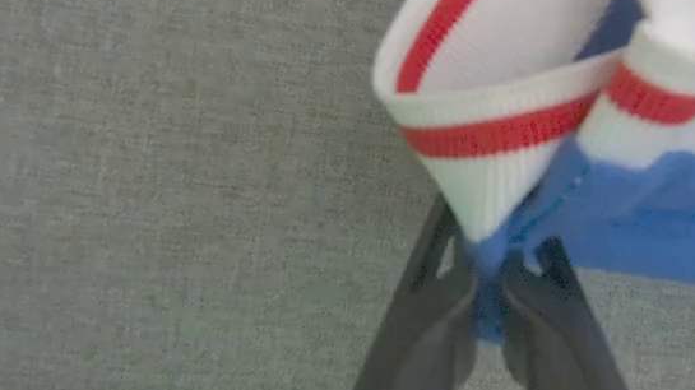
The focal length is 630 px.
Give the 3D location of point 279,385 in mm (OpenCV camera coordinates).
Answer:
(-16, 46, 160)

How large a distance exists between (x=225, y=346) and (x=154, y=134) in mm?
53

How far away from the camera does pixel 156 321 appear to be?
0.159 metres

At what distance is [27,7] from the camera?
15.9 cm

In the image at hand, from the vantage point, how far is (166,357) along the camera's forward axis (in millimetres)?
159

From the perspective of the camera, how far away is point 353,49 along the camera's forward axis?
0.159 metres

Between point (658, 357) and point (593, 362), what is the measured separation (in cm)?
11.0

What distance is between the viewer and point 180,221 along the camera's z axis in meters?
0.158

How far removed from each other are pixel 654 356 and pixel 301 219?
102mm

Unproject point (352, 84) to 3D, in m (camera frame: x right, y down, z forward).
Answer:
(0.001, -0.028, 0.159)

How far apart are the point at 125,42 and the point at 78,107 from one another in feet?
0.062

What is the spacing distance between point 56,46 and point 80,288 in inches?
2.26

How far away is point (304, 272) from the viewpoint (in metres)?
0.159

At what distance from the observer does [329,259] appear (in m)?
0.159

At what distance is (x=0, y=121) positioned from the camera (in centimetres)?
15.8

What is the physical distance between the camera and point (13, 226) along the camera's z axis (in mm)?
158

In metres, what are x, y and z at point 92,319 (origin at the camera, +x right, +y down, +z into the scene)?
(-0.058, 0.028, 0.159)
